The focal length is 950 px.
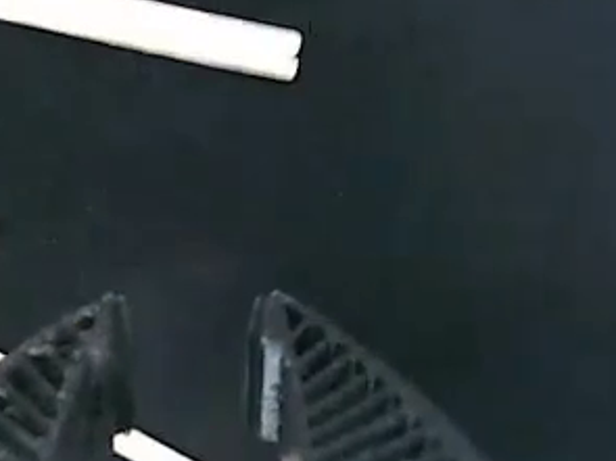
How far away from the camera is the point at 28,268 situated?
0.666ft

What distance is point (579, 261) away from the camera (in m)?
0.24

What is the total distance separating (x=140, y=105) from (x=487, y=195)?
8.6 cm

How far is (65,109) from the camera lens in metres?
0.21

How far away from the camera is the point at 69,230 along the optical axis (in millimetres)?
207

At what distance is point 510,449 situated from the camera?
224 millimetres

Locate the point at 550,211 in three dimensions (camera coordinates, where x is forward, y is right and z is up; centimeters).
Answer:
(24.0, 5.8, 0.5)

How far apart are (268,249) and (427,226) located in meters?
0.04

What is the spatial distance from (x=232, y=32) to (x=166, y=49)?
1.7cm

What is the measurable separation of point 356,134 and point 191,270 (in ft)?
0.17

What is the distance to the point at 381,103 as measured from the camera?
234 mm

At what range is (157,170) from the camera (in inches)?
8.48

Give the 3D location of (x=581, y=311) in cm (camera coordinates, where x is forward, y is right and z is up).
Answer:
(23.6, 6.4, -1.9)

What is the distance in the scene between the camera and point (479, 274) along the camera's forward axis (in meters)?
0.23

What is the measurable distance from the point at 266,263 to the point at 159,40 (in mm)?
59

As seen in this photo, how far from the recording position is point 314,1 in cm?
23.5

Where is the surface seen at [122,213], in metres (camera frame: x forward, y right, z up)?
(0.211, -0.042, 0.004)

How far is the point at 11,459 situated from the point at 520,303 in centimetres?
15.7
